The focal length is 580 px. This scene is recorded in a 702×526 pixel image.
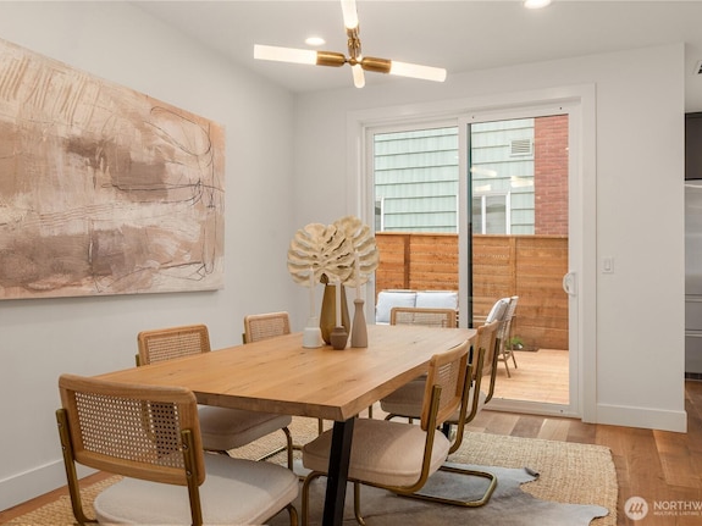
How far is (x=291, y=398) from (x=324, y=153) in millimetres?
3585

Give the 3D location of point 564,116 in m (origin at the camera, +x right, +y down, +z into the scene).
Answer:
(1.54, -1.06, 4.19)

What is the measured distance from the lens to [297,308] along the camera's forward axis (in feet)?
16.1

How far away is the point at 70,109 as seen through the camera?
2767mm

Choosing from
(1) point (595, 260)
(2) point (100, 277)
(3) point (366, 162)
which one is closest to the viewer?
(2) point (100, 277)

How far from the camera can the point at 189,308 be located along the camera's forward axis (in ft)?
12.0

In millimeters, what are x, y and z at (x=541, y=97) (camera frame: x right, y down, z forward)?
(1359, -1185, 4139)

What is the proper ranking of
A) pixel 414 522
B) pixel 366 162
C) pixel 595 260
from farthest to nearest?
pixel 366 162 > pixel 595 260 > pixel 414 522

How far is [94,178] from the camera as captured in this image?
2893 millimetres

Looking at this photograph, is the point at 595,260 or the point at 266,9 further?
the point at 595,260

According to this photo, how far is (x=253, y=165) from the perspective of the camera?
435cm

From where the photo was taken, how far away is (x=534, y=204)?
14.0 ft

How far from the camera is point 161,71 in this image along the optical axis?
135 inches

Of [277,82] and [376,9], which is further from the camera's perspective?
[277,82]

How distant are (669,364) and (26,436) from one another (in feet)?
12.3

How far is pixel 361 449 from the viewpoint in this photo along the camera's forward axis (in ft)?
6.12

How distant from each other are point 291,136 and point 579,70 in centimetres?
228

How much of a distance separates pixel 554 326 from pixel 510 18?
7.02ft

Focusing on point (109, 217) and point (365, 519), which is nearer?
point (365, 519)

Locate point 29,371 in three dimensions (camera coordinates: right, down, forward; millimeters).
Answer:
(-1459, 494, 2618)

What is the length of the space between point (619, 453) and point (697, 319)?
2.67m

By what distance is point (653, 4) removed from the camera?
3222 mm

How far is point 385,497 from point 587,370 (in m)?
2.04
